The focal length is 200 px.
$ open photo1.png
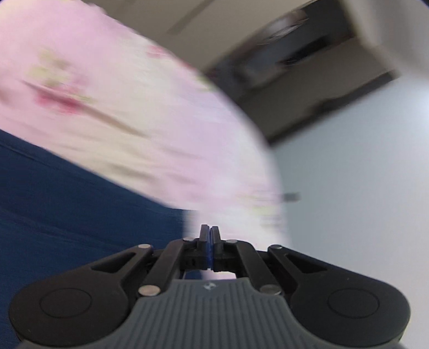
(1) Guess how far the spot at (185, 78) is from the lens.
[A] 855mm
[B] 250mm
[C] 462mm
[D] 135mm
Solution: [C]
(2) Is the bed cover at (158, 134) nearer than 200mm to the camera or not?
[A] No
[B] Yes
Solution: [A]
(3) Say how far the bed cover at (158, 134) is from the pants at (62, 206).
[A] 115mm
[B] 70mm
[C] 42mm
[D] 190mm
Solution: [D]
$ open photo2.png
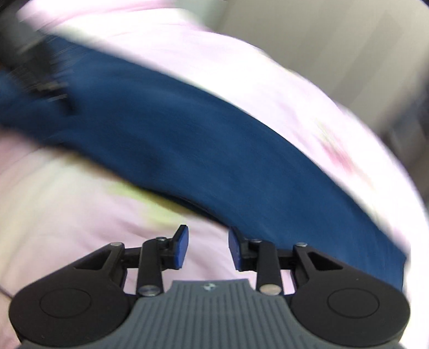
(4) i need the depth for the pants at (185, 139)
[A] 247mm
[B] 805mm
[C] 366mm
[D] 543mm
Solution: [A]
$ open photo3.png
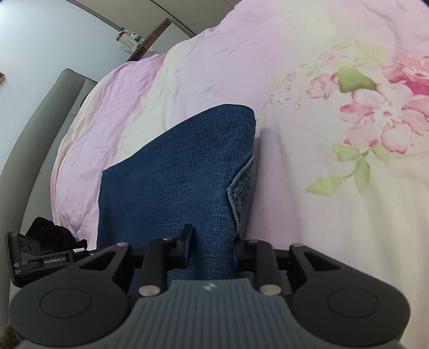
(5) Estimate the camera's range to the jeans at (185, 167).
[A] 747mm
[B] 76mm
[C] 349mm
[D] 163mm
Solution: [D]
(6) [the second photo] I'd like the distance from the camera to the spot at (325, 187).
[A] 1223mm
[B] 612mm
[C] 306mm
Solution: [C]
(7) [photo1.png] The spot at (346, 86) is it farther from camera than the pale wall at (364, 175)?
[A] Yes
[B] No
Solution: [A]
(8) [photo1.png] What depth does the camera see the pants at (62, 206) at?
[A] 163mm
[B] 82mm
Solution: [A]
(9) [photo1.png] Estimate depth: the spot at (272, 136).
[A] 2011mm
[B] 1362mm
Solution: [A]
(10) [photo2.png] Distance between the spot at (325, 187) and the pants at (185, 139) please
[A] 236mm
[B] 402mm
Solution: [A]
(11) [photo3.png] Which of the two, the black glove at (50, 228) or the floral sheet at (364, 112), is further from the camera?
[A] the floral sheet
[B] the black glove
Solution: [B]
